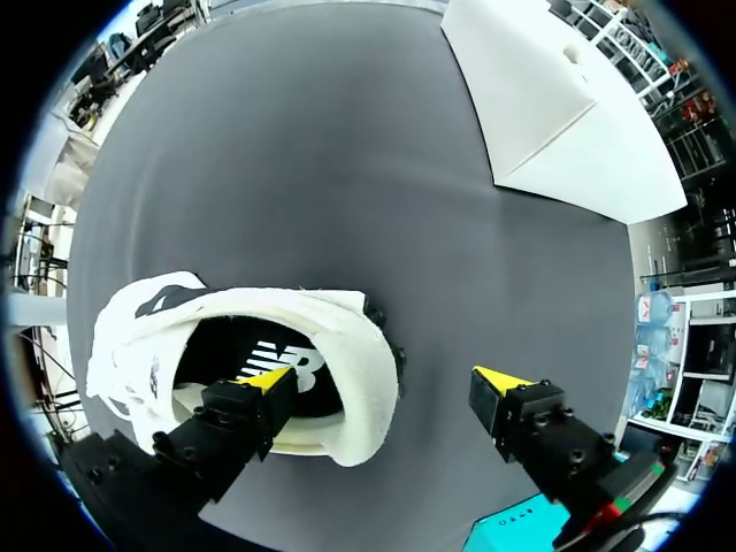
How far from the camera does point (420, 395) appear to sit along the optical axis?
17.9 cm

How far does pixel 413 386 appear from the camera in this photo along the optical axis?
0.179 meters

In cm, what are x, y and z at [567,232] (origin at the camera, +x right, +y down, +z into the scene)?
(20.7, -5.7, 21.4)

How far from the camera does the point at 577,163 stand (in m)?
0.134

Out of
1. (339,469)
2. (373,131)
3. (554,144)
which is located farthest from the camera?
(373,131)

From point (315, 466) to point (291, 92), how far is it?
0.373 m

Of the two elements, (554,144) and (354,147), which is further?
(354,147)

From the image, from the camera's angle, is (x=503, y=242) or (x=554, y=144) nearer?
(x=554, y=144)

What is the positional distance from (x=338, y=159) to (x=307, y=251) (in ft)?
0.281

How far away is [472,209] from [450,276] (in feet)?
0.214

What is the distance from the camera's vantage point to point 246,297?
0.315 ft

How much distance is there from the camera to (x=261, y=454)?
0.064m

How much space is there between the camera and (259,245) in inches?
6.81

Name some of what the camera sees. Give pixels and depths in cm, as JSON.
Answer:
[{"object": "sneaker", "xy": [344, 345], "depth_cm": 8.7}, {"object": "black insole", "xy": [248, 357], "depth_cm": 12.8}]

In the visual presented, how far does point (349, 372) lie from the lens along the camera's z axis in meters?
0.081

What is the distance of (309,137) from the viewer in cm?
18.6

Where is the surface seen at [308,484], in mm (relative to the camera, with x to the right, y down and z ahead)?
(-71, 188, 158)

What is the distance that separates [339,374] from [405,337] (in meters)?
0.105
